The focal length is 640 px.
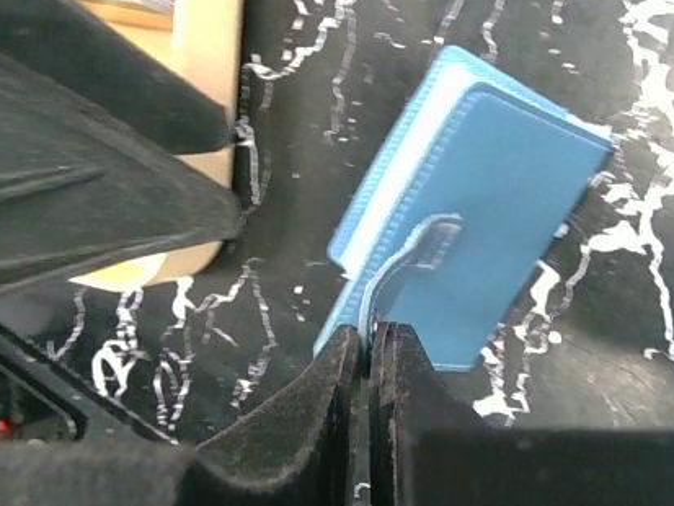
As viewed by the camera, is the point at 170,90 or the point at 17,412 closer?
the point at 170,90

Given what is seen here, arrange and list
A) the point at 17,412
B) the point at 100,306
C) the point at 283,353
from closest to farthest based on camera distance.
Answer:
the point at 283,353
the point at 100,306
the point at 17,412

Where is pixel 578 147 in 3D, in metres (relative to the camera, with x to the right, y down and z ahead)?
(0.082, -0.036, 0.212)

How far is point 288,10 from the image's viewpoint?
294 millimetres

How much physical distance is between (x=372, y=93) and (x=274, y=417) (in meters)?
0.207

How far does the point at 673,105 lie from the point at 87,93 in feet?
0.640

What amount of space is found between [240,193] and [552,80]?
15.5 centimetres

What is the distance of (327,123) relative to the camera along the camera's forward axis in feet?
0.945

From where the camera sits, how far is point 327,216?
29.2 centimetres

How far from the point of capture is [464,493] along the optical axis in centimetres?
3.8

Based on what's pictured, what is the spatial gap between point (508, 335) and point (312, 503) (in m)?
0.205

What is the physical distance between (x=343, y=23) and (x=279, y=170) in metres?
0.072

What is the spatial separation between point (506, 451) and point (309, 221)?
267 millimetres

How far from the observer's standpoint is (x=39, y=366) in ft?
1.348

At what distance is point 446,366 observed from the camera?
0.253 meters

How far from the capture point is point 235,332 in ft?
1.071

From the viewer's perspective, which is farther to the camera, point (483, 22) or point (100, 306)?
point (100, 306)

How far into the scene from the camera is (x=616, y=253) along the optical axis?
0.227m

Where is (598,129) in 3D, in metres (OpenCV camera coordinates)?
(0.096, -0.045, 0.227)

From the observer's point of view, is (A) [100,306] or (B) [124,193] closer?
(B) [124,193]

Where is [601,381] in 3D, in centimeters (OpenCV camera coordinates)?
(10.0, 4.9, 23.3)

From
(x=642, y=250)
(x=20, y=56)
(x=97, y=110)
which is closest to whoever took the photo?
(x=97, y=110)

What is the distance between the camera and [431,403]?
0.305 feet
